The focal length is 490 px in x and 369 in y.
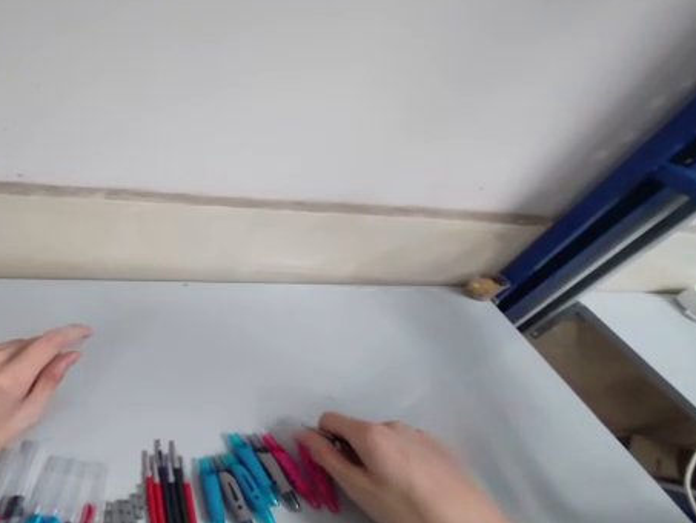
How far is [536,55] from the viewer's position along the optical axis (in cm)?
45.4

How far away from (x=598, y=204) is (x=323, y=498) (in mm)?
430

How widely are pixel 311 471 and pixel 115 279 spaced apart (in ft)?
0.984

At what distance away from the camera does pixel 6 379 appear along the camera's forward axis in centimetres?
24.3

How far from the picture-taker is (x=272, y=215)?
0.465 meters

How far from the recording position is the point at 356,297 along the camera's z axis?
567 mm

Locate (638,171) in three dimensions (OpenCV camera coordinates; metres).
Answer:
(0.240, -0.105, 0.529)

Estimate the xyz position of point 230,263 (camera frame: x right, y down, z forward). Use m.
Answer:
(-0.121, 0.002, 0.493)

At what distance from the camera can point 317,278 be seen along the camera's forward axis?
56.0 centimetres

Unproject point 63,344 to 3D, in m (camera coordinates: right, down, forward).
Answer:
(-0.180, 0.071, 0.275)

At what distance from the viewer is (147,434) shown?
33.8cm

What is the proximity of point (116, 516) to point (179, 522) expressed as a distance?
0.135 feet

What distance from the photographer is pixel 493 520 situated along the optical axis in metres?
0.309

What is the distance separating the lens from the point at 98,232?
415 mm

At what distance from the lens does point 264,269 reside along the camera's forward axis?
0.517 metres
